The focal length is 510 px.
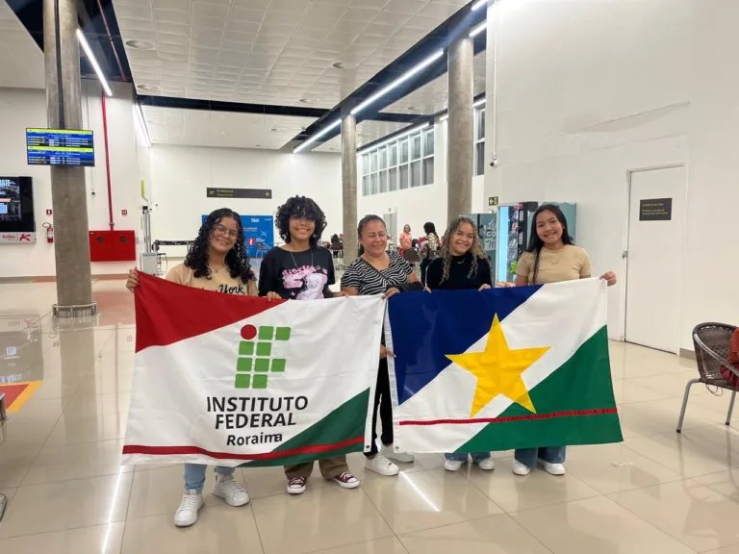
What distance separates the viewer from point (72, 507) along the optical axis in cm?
246

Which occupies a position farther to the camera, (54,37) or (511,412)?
(54,37)

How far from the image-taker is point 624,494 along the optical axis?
2.56 m

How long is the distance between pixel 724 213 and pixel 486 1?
5.02 meters

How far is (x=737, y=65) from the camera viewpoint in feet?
15.2

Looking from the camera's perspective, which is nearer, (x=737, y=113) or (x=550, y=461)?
(x=550, y=461)

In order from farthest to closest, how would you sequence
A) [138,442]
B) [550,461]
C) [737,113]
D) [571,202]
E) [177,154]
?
1. [177,154]
2. [571,202]
3. [737,113]
4. [550,461]
5. [138,442]

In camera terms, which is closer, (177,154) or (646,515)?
(646,515)

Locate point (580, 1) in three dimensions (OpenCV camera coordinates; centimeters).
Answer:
(257, -336, 623)

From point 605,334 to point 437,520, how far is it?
1315 millimetres

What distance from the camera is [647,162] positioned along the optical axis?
5.56 m

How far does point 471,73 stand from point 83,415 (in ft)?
26.9

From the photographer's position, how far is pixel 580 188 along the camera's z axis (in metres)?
6.45

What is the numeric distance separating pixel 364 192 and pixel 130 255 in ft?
40.6

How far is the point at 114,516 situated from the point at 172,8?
702cm

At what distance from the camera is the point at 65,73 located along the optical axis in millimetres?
7367

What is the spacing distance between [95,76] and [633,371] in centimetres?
1231

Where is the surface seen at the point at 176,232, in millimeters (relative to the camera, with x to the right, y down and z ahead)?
(-7733, -1794, 20500)

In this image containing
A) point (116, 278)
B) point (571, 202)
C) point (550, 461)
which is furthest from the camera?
point (116, 278)

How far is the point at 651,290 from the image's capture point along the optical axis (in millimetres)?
5668

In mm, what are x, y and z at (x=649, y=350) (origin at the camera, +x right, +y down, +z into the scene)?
(3079, 808, 5613)

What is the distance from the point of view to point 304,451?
8.01ft

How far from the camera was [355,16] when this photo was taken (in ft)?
24.7
